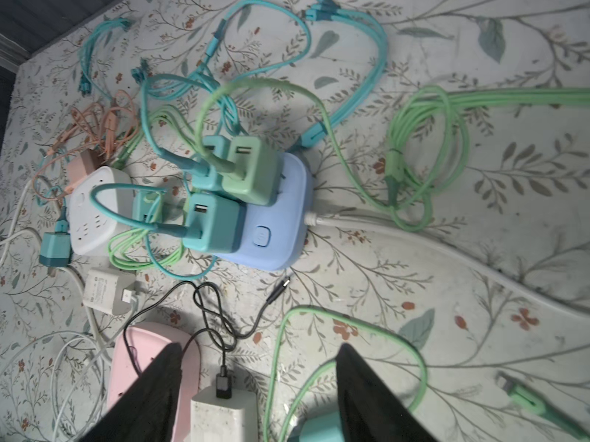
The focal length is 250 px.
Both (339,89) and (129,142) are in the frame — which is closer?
(339,89)

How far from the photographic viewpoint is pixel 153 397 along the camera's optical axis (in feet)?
0.21

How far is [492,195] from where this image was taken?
0.635 feet

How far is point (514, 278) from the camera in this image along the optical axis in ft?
0.60

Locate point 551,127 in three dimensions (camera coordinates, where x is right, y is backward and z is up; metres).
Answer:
(0.167, -0.190, 0.058)

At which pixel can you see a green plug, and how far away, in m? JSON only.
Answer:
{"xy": [250, 176], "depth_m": 0.168}

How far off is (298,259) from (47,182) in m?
0.48

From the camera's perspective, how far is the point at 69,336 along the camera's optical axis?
312 millimetres

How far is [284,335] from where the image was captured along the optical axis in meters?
0.22

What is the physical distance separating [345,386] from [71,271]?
1.363 ft

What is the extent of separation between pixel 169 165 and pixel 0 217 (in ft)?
1.53

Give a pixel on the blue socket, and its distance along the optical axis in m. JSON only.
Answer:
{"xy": [270, 233], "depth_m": 0.207}

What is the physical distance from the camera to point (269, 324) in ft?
0.75

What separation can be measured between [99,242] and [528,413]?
1.322ft

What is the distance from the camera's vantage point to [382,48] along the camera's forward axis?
0.22m

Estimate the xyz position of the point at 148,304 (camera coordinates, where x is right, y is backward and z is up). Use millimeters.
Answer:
(-175, -276, -94)

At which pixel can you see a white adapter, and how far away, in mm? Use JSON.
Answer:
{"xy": [224, 417], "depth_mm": 197}

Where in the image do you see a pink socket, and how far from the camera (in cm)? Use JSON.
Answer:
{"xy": [152, 342], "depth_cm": 23.1}

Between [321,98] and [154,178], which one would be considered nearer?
[321,98]

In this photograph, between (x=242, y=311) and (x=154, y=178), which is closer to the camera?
(x=242, y=311)

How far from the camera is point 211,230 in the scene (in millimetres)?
174
